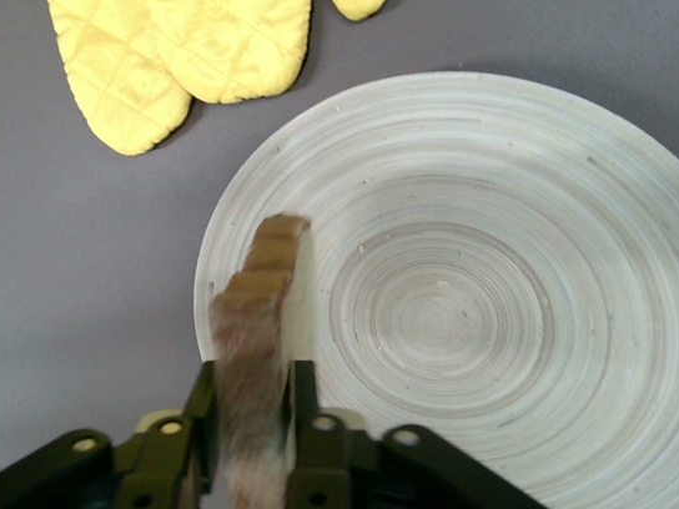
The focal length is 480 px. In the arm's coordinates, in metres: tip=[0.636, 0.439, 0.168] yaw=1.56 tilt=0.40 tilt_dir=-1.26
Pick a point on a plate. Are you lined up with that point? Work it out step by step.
Plate: pixel (499, 222)
Going straight down, the gripper lands at: (357, 256)
Offset right in the picture ≈ 0.078 m
Offset up in the picture ≈ 0.028 m
Picture right, in the arm's axes = (cos(yaw), sin(yaw)) = (cos(1.56), sin(1.56)) = (0.011, 1.000)
Picture up, in the arm's axes = (-sin(yaw), cos(yaw)) = (-1.000, 0.011)
Move = offset right × picture right + offset up × picture up = 0.078 × (0.011, 1.000) + 0.028 × (-1.000, 0.011) = (-0.027, 0.078) m
New position = tip + move = (0.636, 0.439) + (-0.027, 0.078) = (0.609, 0.517) m
Distance to move = √((-0.027)² + 0.078²) = 0.083 m
Lined up (within 0.02 m)? 0.083 ≥ 0.02, so no
